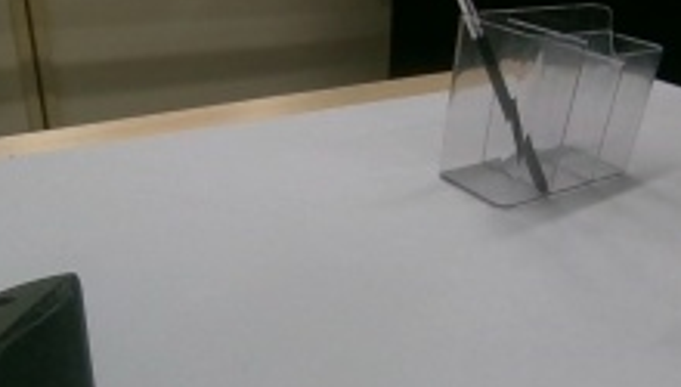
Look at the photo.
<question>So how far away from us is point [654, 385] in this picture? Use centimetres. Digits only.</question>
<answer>26</answer>
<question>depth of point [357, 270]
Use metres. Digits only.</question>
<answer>0.32</answer>
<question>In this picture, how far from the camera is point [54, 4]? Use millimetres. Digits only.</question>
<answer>1380</answer>
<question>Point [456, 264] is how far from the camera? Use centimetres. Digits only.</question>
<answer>33</answer>
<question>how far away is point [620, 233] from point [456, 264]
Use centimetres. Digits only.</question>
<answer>11</answer>
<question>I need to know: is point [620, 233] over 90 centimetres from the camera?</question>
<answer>No.</answer>
